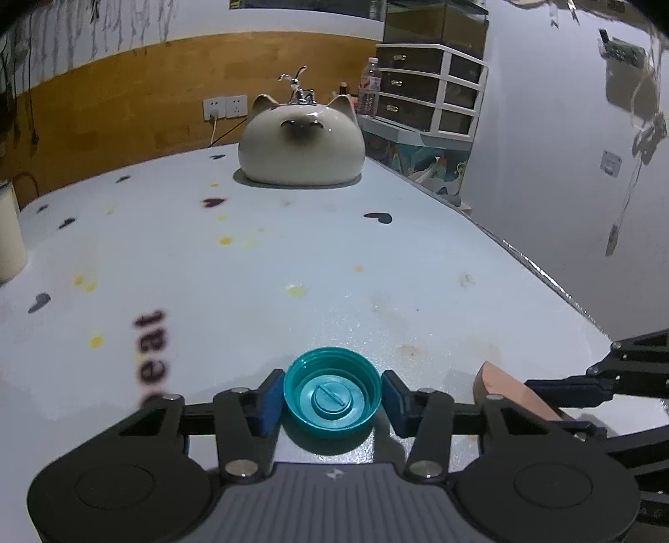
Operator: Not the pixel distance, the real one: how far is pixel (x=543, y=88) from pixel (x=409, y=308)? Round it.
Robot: Just about 87 centimeters.
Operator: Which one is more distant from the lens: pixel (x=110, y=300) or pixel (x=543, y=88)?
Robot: Pixel (x=543, y=88) lies farther out.
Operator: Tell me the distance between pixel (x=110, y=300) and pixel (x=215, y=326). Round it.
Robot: ~11 centimeters
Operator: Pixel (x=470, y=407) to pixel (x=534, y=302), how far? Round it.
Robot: Roughly 20 centimeters.
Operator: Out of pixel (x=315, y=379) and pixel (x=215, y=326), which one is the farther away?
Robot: It's pixel (x=215, y=326).
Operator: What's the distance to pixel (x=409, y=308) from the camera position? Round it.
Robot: 22 centimeters, roughly.
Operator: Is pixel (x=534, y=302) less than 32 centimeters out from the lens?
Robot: Yes
